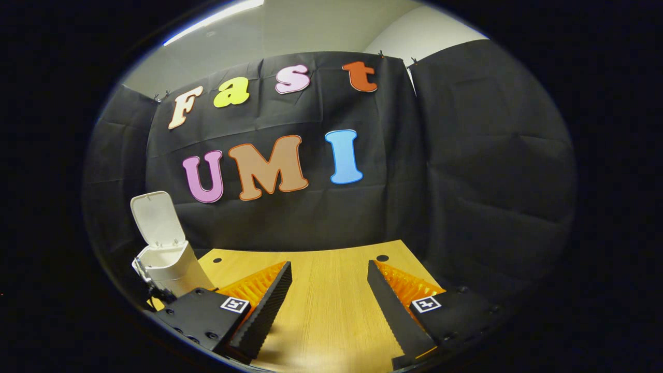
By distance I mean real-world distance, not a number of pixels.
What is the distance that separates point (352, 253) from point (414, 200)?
0.515 meters

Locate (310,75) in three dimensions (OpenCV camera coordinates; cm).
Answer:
(-8.8, -85.4, 73.6)

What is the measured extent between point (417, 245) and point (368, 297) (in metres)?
0.713

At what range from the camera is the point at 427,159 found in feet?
2.942

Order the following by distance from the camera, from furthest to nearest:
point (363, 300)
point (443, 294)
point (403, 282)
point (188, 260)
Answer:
1. point (363, 300)
2. point (188, 260)
3. point (403, 282)
4. point (443, 294)

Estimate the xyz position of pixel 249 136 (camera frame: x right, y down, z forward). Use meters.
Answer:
(-0.404, -0.404, 0.778)

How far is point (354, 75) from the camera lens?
0.761m

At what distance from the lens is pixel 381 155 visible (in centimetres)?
85.7

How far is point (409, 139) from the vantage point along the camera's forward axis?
2.804 ft

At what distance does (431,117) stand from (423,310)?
1.154 meters

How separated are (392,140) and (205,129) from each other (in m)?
1.101

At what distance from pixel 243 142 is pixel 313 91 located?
497 mm

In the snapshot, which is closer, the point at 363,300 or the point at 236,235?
the point at 363,300

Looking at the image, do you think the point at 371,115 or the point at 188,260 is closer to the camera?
the point at 188,260

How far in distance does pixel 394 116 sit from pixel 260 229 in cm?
105.6

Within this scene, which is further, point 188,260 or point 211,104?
point 211,104

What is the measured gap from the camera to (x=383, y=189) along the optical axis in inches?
35.07

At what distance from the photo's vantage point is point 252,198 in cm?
83.9

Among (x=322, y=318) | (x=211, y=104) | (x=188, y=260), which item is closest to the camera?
(x=188, y=260)

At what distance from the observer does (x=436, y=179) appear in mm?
879

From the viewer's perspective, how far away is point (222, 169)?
0.793m

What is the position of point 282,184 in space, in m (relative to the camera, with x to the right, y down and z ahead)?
(-0.220, -0.109, 0.841)

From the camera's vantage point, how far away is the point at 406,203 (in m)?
0.922
